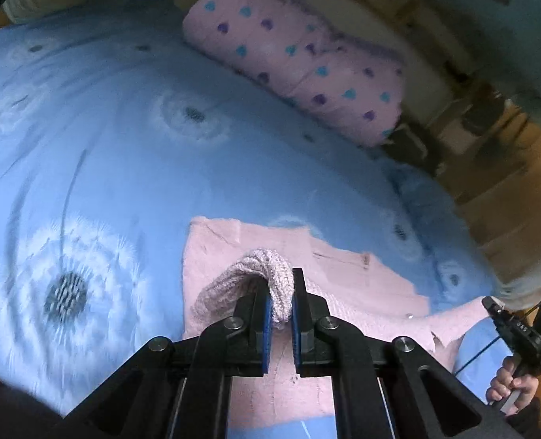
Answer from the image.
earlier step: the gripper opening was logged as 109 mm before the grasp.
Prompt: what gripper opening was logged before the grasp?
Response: 109 mm

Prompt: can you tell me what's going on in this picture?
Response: a black gripper is holding part of a pink cloth over a blue flower-patterned bed while a hand-held device at the right pulls on another corner of it.

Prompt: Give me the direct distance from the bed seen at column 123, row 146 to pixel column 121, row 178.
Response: Best guess: 6.5 centimetres.

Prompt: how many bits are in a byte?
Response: eight bits

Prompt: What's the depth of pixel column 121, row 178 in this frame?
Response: About 26.7 centimetres from the camera.

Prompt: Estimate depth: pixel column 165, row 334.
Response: It's roughly 19.0 centimetres from the lens.

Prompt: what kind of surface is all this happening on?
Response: it's on a bed covered with patterned fabric.

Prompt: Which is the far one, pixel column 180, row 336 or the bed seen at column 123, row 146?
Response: The bed seen at column 123, row 146 is deeper.

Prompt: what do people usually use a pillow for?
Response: it's used to support your head while you sleep or rest.

